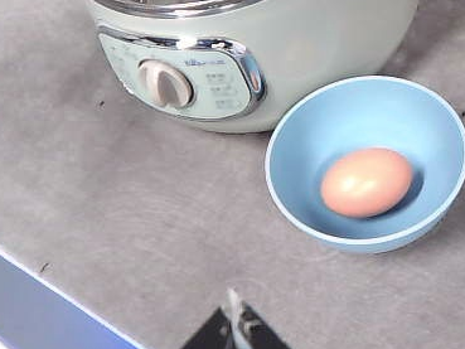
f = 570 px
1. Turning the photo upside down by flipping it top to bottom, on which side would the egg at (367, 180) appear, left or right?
Right.
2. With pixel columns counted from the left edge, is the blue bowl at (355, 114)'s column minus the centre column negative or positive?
Positive.
